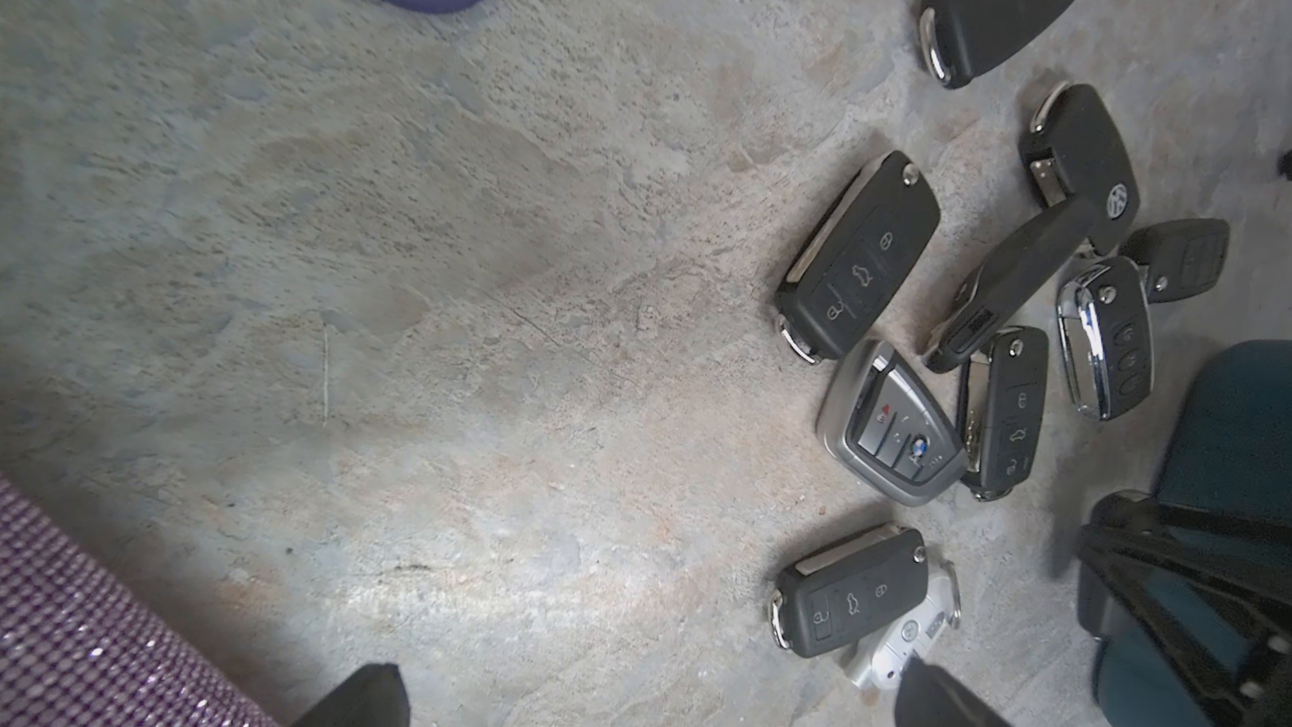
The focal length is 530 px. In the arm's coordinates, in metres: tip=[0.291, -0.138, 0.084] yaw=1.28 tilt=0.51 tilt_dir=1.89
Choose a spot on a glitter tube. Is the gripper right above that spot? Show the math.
Glitter tube: pixel (33, 625)
Spot straight below the gripper: (554, 516)
Offset right in the image ~ -0.098 m
Offset up in the image ~ 0.011 m (measured parallel to the ground, though from here the point appears below the landing spot)
Image right, in the arm's axes = (cos(yaw), sin(yaw)) = (cos(1.28), sin(1.28)) = (0.287, 0.958)
Image up, in the arm's axes = (-sin(yaw), cos(yaw)) = (-0.958, 0.287)
Move = offset right * image right + offset up * image up = -0.098 * (0.287, 0.958) + 0.011 * (-0.958, 0.287) = (-0.039, -0.091) m
Goal = tip + move = (0.291, -0.138) + (-0.039, -0.091) = (0.252, -0.229) m
Distance to move = sqrt((-0.039)**2 + (-0.091)**2) = 0.099 m
Lined up (within 0.02 m)? 0.099 >= 0.02, so no
